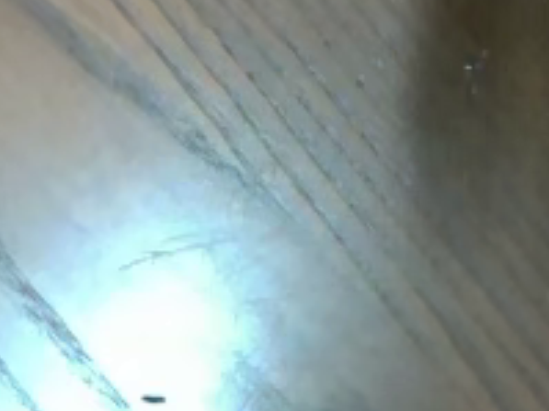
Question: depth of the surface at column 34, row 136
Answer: 23.9 centimeters.

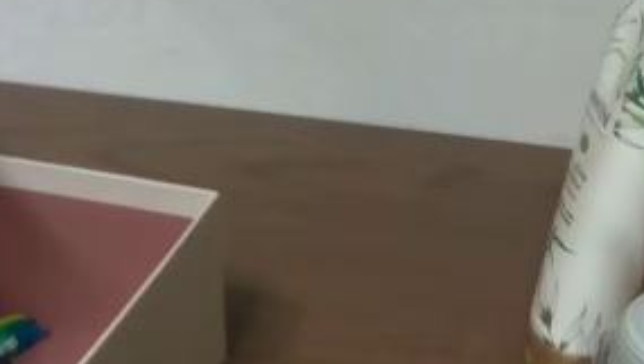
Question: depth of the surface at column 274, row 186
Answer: 52.0 centimeters.

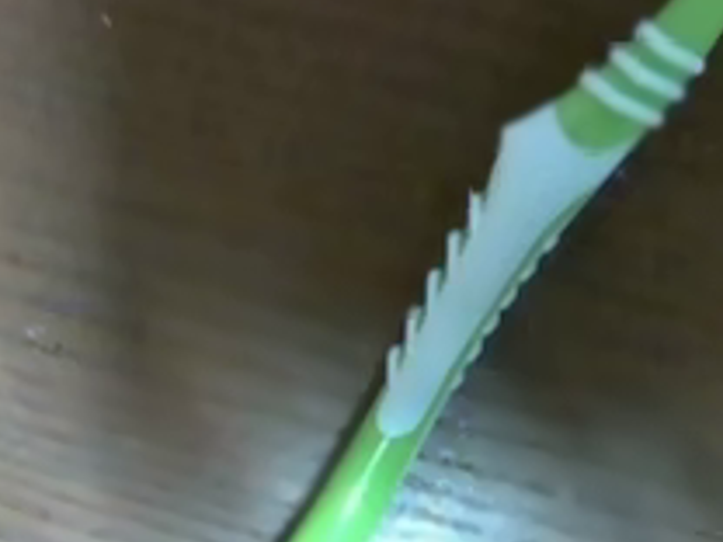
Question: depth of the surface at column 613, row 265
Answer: 12.6 centimeters.

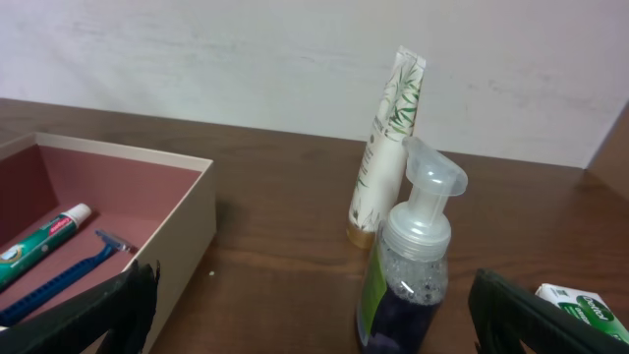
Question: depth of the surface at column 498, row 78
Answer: 54.2 centimeters.

